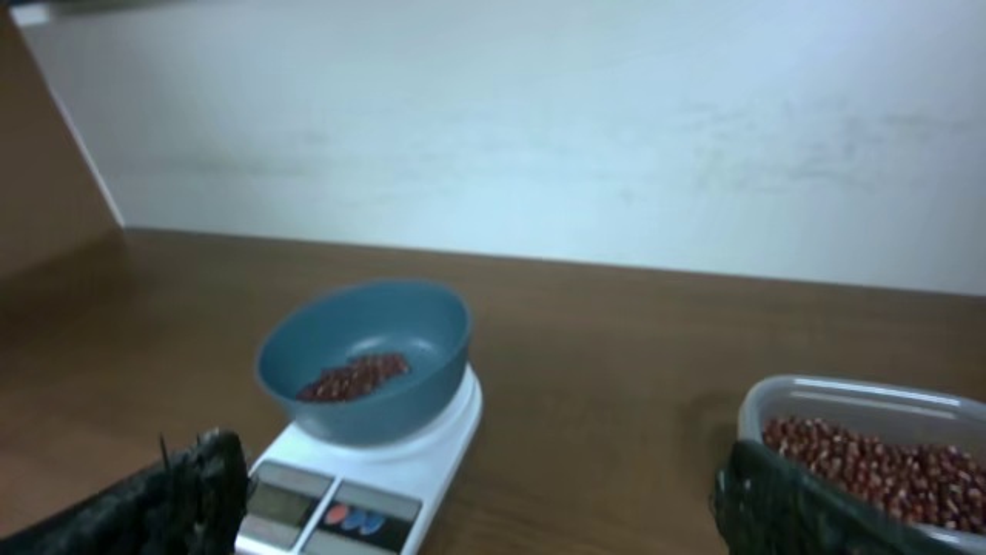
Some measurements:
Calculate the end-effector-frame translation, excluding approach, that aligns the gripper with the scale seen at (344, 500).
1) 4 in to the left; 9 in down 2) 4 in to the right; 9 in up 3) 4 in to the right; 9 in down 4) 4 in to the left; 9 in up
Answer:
1
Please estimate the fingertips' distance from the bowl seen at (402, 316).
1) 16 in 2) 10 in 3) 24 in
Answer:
1
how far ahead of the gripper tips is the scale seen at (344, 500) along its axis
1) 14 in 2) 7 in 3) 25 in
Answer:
2
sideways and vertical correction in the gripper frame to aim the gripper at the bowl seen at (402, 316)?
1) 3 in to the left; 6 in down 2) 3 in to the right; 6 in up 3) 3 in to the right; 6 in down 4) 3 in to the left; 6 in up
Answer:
1
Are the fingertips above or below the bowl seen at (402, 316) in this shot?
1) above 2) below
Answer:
2
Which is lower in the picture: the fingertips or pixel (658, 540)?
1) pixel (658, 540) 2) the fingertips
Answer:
1
